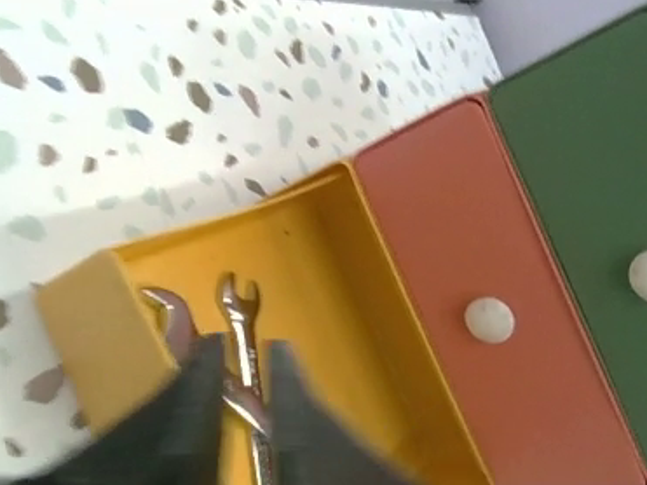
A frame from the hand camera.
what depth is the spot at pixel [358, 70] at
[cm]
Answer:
51.5 cm
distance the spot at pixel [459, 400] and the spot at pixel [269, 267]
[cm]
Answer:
12.0 cm
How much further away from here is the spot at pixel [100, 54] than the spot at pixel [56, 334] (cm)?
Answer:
6.8 cm
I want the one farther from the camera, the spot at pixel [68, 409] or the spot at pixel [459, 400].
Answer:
the spot at pixel [459, 400]
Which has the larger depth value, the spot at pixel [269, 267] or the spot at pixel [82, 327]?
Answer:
the spot at pixel [269, 267]
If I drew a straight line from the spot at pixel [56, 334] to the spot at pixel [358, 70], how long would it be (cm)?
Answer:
32.8 cm
